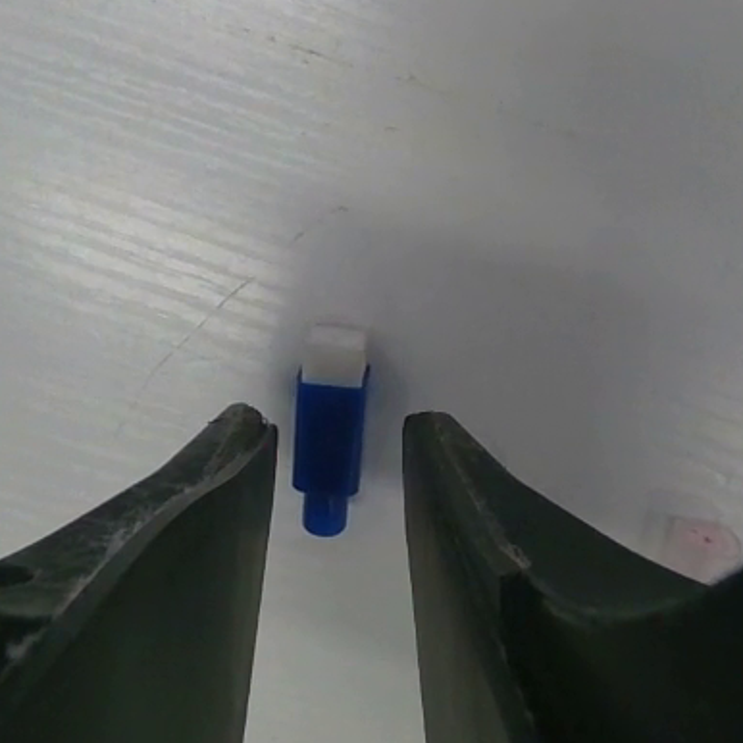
Seen from the camera, in which direction would pushing the blue cap at 332,435 sideways never bring it nearer to the pale pink cap at 697,541: left or right? left
If this image had been mistakenly mirrored left-to-right, on which side of the pale pink cap at 697,541 would the blue cap at 332,435 appear, left or right? right
